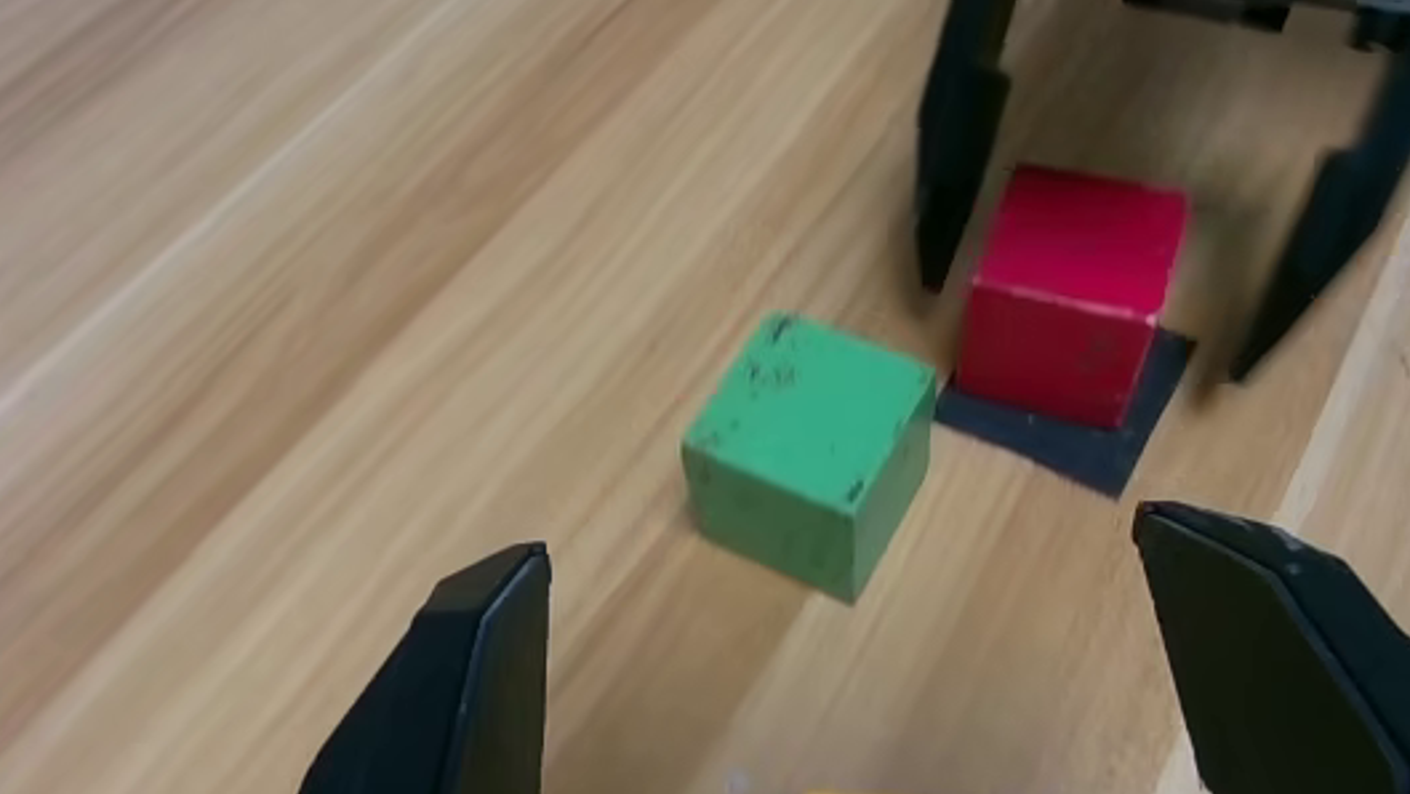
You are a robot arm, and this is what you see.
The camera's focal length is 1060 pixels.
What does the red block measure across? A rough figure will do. About 4 centimeters
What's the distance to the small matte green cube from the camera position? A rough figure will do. About 21 centimeters
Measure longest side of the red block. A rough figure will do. About 5 centimeters
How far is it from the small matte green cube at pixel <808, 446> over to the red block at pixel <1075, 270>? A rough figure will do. About 8 centimeters
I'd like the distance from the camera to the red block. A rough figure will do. About 23 centimeters
